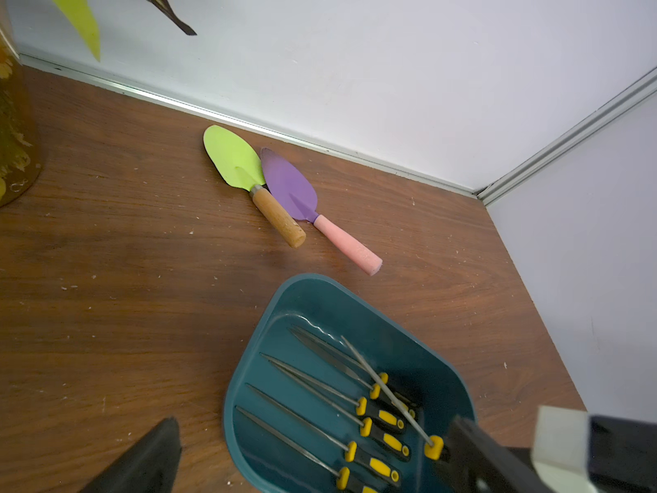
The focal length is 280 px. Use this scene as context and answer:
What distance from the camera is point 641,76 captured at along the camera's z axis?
0.56 m

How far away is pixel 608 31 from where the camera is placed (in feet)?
1.52

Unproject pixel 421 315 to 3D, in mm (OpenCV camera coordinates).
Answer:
(140, 100, 425)

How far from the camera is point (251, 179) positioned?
357mm

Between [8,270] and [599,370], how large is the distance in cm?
88.1

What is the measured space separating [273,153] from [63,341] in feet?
0.97

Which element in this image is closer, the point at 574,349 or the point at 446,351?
the point at 446,351

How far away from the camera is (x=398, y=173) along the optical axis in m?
0.59

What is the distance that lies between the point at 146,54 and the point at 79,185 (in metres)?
0.17

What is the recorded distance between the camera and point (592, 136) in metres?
0.61

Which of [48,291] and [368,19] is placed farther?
[368,19]

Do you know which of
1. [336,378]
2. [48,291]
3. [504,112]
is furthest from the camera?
[504,112]

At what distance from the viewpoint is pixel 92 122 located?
0.29 meters

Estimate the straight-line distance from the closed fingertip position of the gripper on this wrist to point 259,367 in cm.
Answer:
18.2

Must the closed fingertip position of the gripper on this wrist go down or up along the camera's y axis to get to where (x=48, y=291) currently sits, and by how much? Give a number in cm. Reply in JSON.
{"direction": "up", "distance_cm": 2.5}

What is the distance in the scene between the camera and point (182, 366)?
0.737 feet

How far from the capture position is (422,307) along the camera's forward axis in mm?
433

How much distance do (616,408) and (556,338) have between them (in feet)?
0.46

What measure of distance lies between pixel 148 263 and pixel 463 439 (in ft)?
0.90

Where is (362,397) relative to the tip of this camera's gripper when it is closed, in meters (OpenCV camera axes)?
(0.043, 0.097, 0.203)

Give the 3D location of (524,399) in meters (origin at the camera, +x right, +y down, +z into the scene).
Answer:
(0.326, 0.239, 0.466)

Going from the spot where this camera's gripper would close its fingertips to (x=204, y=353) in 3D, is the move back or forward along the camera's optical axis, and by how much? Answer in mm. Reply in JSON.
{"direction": "forward", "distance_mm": 147}

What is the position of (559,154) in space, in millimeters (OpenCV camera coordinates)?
(497, -184, 649)

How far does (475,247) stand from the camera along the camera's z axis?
62.1 cm

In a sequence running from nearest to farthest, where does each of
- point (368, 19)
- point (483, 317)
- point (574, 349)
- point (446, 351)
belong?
1. point (368, 19)
2. point (446, 351)
3. point (483, 317)
4. point (574, 349)

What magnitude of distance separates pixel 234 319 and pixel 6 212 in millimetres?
201

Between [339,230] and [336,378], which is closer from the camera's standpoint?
[336,378]
